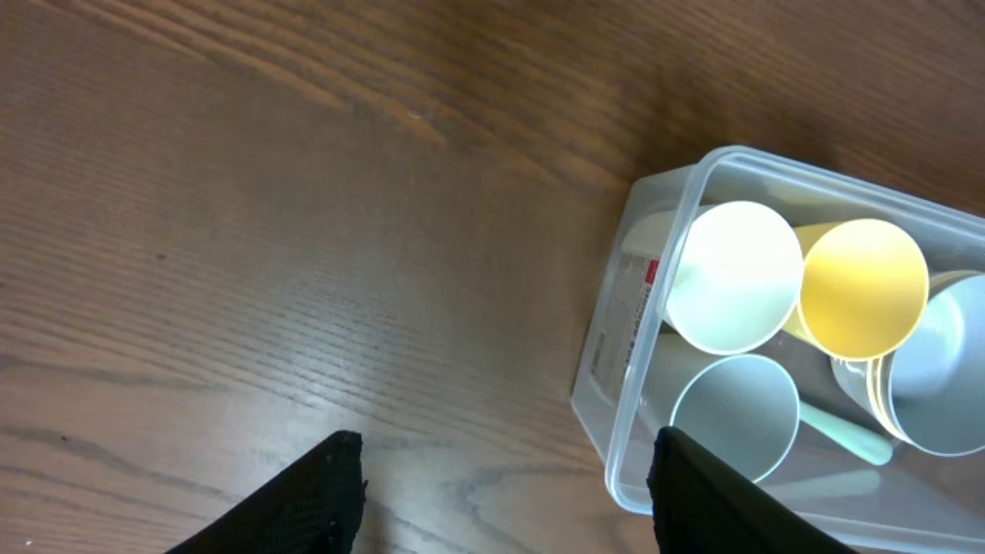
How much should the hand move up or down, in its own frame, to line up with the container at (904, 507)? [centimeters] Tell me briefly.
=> Move the gripper 22.3 centimeters down.
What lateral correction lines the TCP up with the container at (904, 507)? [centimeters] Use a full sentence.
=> The lateral shift required before the jaws line up with the container at (904, 507) is 28.5 centimeters right.
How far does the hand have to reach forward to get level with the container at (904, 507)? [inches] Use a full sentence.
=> In the pointing direction, the distance still to close between the jaws and the container at (904, 507) is 6.7 inches.
